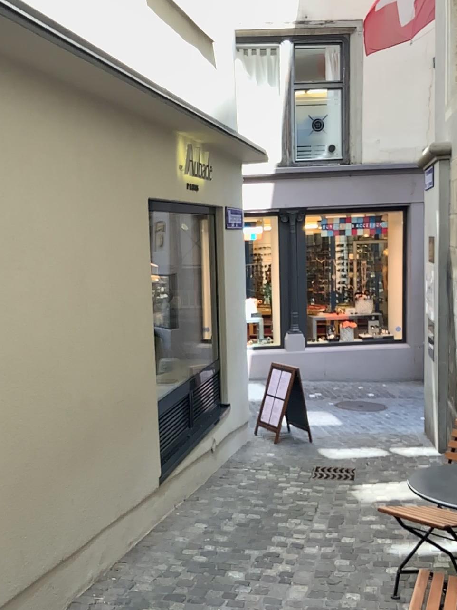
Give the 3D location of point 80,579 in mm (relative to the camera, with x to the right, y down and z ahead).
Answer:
(-757, 1411, 3849)

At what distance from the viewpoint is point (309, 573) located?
4.19m

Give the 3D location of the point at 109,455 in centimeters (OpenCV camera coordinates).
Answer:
(-68, 85, 430)

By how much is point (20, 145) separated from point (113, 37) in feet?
4.77

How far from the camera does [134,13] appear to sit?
4.85 meters

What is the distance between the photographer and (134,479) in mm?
4694

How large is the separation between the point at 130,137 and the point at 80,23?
884 millimetres

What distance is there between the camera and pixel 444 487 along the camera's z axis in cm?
347

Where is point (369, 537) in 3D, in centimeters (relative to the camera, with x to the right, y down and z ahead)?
(89, 146, 478)

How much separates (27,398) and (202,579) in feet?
4.97

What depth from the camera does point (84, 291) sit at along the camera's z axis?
392cm

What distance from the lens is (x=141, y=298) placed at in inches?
187

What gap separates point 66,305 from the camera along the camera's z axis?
12.1 feet

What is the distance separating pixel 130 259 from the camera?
15.2 ft

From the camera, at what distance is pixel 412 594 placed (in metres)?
2.72
